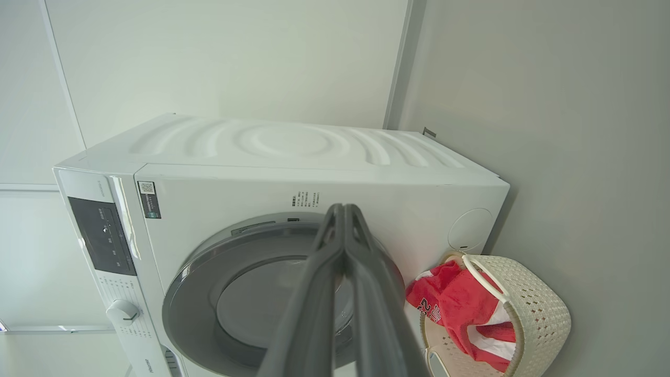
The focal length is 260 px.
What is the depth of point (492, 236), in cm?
55.5
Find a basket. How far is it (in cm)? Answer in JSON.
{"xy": [534, 305], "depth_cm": 38.0}
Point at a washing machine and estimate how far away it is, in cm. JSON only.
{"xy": [199, 195], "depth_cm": 38.6}
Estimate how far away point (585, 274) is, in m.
0.378
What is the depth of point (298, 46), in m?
0.837
